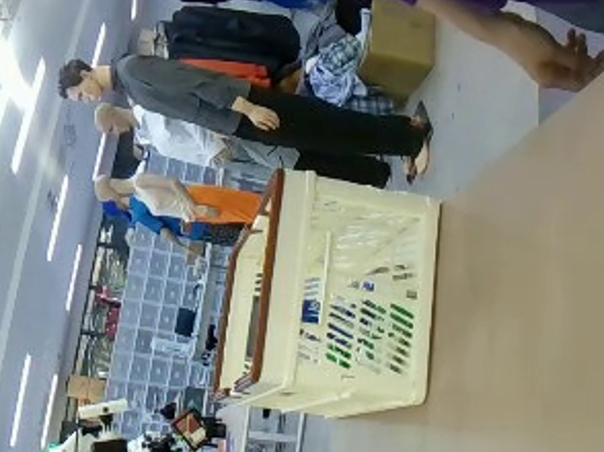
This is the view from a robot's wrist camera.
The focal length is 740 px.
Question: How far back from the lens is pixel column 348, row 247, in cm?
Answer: 84.6 cm

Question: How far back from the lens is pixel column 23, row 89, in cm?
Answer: 516.6 cm

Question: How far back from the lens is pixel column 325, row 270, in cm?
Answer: 83.3 cm

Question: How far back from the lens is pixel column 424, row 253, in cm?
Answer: 87.0 cm

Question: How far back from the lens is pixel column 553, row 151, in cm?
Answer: 64.8 cm

